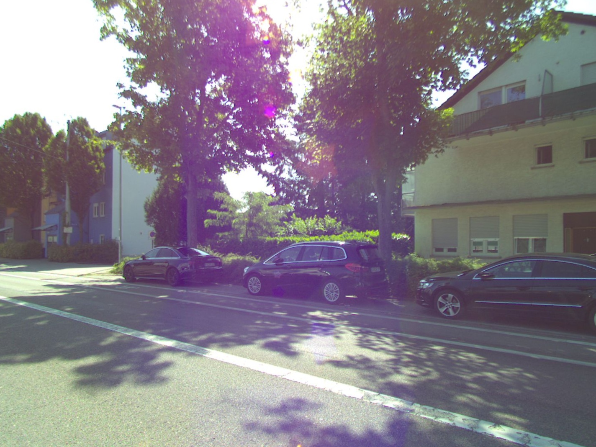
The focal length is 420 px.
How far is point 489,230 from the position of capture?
61.3 ft

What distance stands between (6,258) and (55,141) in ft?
47.4

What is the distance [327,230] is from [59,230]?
23.6 metres

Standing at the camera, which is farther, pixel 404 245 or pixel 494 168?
pixel 404 245

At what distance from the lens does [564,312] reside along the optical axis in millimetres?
7849

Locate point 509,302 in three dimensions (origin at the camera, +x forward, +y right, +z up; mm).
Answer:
(8360, 4099, -1496)

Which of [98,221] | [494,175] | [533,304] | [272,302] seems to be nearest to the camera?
[533,304]

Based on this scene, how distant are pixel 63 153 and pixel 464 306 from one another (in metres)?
32.2

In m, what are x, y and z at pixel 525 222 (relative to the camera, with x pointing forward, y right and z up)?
(17.68, 9.25, 0.04)

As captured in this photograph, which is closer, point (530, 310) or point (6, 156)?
point (530, 310)

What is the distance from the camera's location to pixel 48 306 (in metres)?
9.09

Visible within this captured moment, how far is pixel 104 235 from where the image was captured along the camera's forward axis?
34.2 metres

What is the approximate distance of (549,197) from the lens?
16.0 meters

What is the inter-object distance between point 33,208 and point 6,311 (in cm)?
3626

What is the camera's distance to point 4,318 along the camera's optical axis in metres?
7.59

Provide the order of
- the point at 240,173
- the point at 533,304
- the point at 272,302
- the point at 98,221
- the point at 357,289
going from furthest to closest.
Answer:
the point at 98,221, the point at 240,173, the point at 272,302, the point at 357,289, the point at 533,304

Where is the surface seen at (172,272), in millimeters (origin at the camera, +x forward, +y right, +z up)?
(14896, -4569, -1727)

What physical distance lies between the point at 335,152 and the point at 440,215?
737 centimetres

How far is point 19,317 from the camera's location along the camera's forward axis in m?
7.75

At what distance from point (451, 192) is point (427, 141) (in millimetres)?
8543

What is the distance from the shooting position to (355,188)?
34.6m

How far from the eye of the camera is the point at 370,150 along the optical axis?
43.0ft
